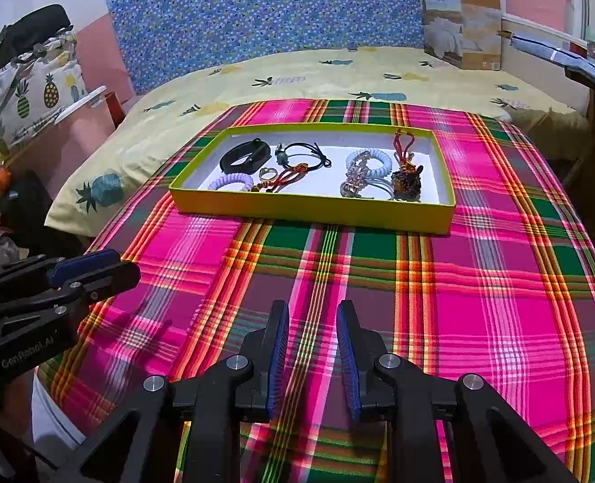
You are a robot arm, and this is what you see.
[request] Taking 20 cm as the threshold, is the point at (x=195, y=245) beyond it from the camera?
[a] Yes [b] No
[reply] [a] Yes
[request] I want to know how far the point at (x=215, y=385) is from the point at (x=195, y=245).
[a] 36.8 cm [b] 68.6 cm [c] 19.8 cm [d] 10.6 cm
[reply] [c] 19.8 cm
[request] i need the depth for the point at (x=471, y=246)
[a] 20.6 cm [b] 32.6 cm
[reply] [a] 20.6 cm
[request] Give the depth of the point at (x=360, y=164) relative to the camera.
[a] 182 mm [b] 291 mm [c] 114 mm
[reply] [b] 291 mm
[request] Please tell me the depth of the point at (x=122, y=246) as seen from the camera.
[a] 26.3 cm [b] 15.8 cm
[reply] [a] 26.3 cm
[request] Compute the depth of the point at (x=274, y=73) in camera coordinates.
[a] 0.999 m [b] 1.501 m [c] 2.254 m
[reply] [a] 0.999 m
